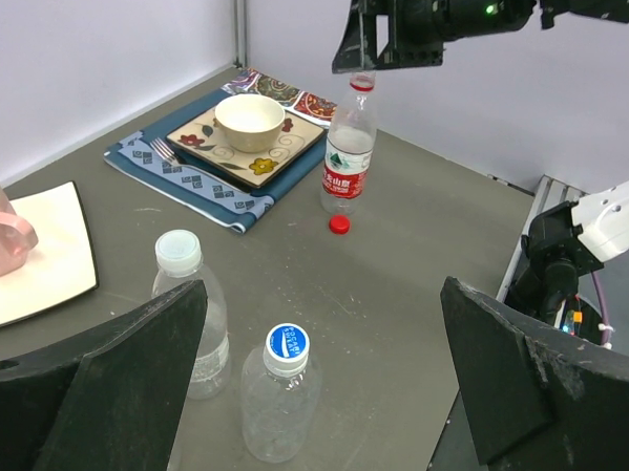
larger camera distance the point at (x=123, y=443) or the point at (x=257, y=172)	the point at (x=257, y=172)
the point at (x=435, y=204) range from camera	0.700 meters
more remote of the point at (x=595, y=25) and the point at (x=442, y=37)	the point at (x=595, y=25)
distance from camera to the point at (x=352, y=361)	0.495 meters
